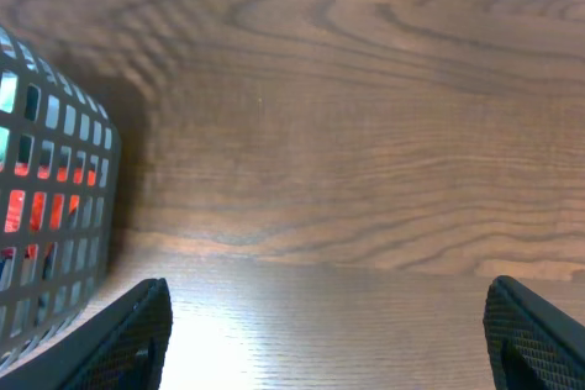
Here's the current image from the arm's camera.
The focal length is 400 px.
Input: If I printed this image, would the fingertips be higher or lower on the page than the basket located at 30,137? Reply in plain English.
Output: The fingertips are lower in the image.
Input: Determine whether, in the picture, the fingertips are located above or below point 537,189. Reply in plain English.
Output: In the picture, the fingertips are below point 537,189.
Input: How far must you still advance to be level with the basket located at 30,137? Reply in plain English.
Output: Projected onto the approach axis, the distance from the fingertips to the basket located at 30,137 comes to 167 millimetres.
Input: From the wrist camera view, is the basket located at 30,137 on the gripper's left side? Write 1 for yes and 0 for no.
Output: 1
